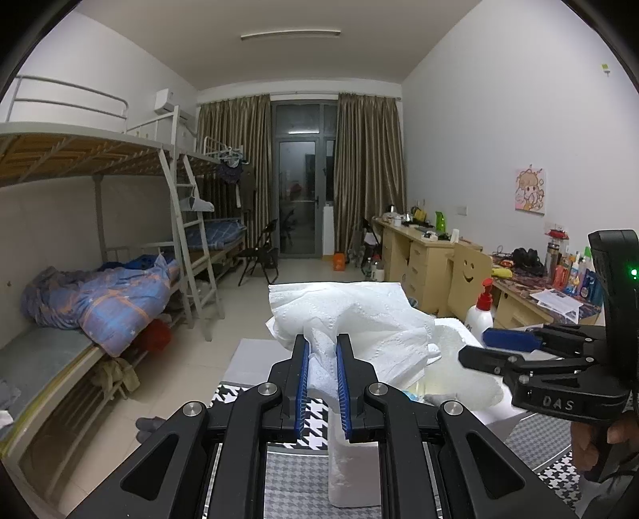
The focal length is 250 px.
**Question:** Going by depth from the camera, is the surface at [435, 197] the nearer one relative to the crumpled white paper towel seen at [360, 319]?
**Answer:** no

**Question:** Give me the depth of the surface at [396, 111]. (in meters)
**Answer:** 3.195 meters

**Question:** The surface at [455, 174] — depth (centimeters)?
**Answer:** 209.9 centimeters

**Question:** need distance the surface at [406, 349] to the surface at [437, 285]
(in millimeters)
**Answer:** 1885 millimeters

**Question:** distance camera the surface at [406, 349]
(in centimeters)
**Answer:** 12.6 centimeters

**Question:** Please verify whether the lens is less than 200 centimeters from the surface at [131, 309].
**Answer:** yes

